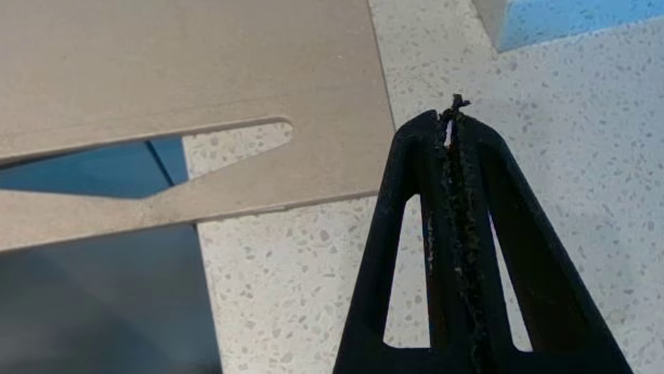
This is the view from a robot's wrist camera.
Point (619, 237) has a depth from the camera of 32.0 cm.
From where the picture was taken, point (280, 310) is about 31.3 cm away.
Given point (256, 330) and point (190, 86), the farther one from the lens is point (190, 86).
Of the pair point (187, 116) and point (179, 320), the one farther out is point (179, 320).
